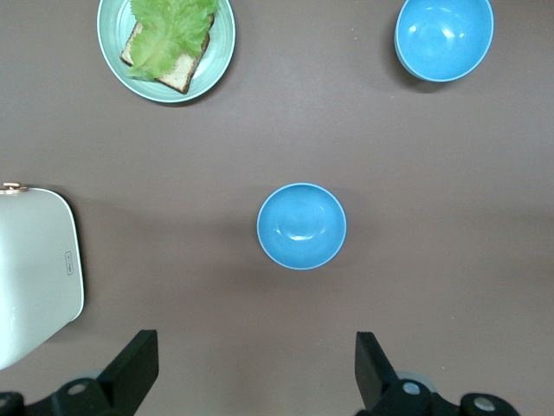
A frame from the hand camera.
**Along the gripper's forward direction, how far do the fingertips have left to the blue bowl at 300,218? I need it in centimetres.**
around 39.2 centimetres

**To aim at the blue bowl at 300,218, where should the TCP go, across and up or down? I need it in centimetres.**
4.4 centimetres to the right, then 1.6 centimetres up

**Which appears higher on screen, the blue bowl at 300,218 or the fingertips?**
the blue bowl at 300,218

